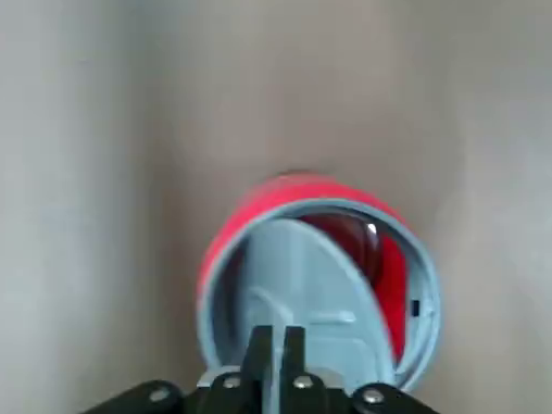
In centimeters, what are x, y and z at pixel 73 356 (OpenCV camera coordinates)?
(-23.6, 17.6, 50.3)

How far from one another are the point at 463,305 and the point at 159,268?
0.366 metres

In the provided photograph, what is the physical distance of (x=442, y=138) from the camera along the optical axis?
478mm

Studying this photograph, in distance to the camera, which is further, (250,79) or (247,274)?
(250,79)

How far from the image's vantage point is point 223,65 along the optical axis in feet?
1.537

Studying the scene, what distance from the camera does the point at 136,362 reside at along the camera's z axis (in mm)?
504

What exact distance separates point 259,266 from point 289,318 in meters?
0.037

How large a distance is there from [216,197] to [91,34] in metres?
0.218

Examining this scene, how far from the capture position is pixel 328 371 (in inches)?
6.74

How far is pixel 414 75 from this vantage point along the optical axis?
470 millimetres

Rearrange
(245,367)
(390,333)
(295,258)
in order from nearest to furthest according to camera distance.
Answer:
(245,367) < (295,258) < (390,333)

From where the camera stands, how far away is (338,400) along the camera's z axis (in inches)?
4.24

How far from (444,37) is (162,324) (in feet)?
1.520

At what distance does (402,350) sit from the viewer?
0.945ft

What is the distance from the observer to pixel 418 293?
0.953 ft

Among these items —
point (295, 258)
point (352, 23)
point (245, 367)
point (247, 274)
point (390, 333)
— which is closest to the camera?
point (245, 367)

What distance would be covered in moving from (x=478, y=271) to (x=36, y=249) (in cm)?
51.6

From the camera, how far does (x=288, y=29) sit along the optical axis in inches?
18.30

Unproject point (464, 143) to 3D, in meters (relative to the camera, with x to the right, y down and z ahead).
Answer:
(0.220, -0.074, 0.479)

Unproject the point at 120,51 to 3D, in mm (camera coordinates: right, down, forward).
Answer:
(-167, -168, 466)

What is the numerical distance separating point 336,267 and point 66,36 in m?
0.413

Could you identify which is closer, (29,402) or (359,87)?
(359,87)
